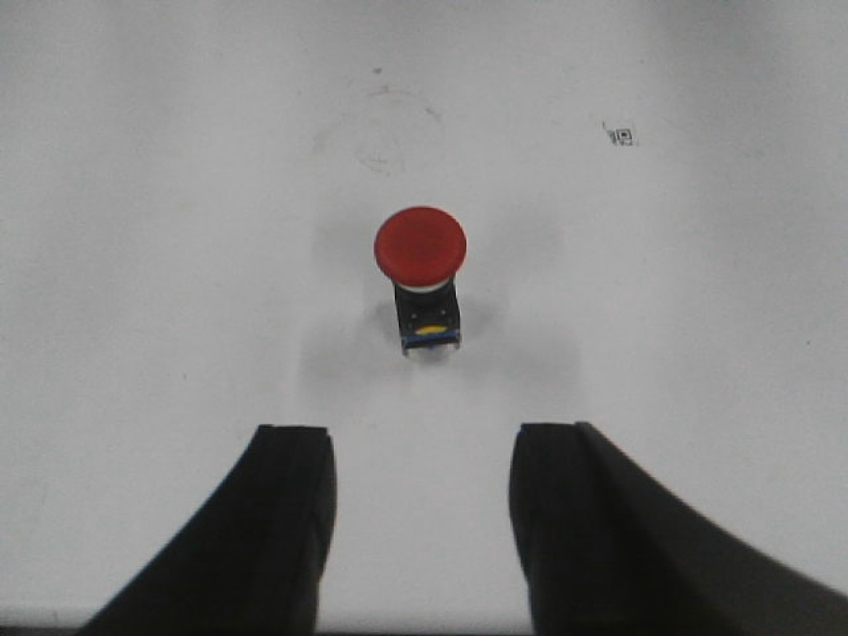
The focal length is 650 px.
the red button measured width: 0.038 meters.
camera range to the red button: 0.272 meters.
